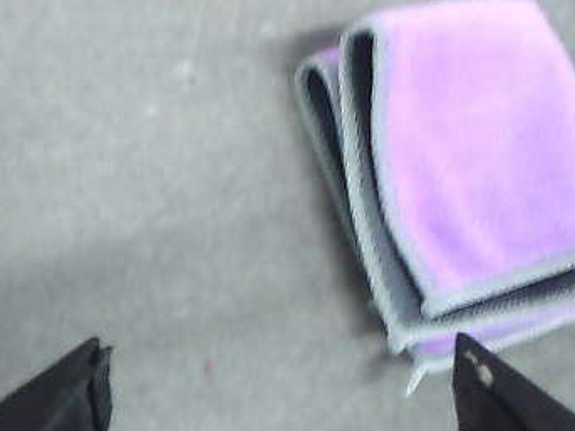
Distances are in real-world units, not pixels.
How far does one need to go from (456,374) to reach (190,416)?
0.167 m

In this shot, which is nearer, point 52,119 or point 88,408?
point 88,408

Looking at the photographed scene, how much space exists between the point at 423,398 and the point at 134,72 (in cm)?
16.9

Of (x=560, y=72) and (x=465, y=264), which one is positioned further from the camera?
(x=560, y=72)

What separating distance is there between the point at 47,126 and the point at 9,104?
0.016 m

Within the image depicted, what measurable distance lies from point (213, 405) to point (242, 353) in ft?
0.068

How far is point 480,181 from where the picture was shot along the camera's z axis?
0.310 m

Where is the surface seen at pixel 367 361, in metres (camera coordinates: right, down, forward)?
(0.030, 0.055, 0.292)

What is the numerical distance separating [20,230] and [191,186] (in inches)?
2.53

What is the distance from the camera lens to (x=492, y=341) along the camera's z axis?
300 mm

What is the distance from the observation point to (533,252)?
0.308 m

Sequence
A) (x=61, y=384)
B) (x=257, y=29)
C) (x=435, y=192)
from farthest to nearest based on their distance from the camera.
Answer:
(x=257, y=29) > (x=435, y=192) > (x=61, y=384)

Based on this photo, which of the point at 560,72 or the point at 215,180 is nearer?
the point at 215,180

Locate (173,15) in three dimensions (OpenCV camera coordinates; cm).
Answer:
(-4.8, -8.3, 31.4)

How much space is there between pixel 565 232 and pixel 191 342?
158 mm

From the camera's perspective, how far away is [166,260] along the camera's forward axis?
0.284m

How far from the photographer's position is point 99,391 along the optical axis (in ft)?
0.383

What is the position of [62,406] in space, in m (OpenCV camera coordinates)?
(-0.030, 0.025, 0.102)

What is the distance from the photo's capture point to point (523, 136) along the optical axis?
0.320 metres

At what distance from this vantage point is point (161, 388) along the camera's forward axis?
27.1 centimetres

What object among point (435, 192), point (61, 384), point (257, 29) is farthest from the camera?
point (257, 29)

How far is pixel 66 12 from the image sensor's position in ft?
0.994

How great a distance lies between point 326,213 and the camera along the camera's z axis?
1.003ft
